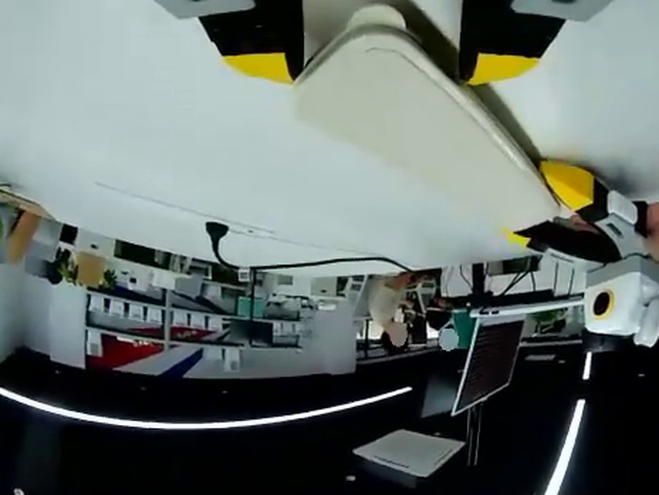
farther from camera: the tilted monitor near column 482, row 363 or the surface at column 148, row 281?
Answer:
The surface at column 148, row 281.
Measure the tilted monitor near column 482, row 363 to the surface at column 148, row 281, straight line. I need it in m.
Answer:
2.86 metres.
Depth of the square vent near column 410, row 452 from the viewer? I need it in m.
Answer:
2.54 metres.
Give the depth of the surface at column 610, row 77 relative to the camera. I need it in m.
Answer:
0.08 metres.
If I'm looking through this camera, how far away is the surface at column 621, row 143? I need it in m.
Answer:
0.12 metres.
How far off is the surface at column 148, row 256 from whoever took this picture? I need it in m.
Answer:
2.91 metres.
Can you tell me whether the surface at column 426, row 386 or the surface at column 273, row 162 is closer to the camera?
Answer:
The surface at column 273, row 162.
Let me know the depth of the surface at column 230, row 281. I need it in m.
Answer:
4.73 metres.
